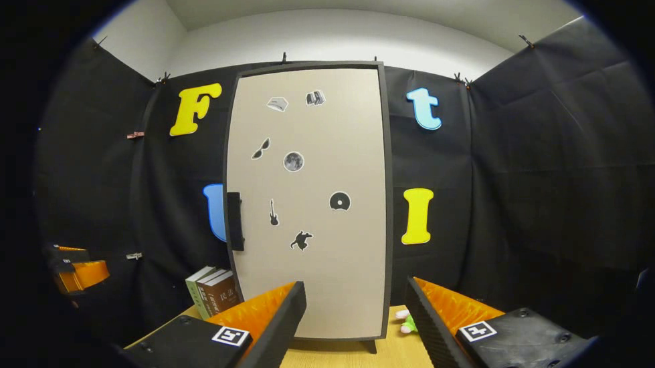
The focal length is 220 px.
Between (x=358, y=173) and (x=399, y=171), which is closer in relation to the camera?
(x=358, y=173)

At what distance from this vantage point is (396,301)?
95.7 cm

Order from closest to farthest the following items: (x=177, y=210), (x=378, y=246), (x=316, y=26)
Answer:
(x=378, y=246) < (x=177, y=210) < (x=316, y=26)

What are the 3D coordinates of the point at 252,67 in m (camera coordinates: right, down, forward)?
(-0.426, -0.715, 0.962)

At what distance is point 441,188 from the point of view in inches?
38.94

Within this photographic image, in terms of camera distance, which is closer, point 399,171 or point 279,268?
point 279,268

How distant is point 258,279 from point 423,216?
838 millimetres

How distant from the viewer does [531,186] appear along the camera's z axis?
58.3 centimetres

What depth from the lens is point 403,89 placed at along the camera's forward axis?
1.005m

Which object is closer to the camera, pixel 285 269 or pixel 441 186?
pixel 285 269

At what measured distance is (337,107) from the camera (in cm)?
45.8

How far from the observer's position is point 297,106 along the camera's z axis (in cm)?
46.5

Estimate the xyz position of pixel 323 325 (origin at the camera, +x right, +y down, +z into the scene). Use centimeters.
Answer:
(-2.1, 41.3, 44.1)

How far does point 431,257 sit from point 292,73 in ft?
3.642

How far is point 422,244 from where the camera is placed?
0.973 metres

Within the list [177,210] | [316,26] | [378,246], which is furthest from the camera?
[316,26]

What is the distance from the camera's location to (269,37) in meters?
1.022

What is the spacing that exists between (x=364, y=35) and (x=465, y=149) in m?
1.038

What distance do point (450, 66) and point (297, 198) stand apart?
1411 millimetres

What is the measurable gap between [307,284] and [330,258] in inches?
3.74

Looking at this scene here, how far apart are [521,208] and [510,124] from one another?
0.454m

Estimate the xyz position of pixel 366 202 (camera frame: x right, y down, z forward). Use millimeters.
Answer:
(81, 45, 444)

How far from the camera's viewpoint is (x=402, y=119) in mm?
985
